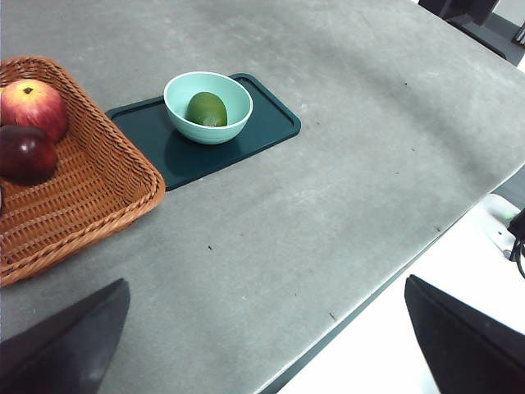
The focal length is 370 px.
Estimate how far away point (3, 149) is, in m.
0.385
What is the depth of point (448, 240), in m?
0.520
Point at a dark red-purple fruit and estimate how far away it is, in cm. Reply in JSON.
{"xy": [25, 155], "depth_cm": 39.0}
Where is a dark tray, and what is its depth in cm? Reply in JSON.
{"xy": [262, 123], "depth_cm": 58.5}
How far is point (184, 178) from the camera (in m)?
0.484
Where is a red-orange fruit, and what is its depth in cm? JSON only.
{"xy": [33, 107], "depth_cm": 41.6}
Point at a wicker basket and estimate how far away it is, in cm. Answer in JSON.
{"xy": [75, 206], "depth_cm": 42.0}
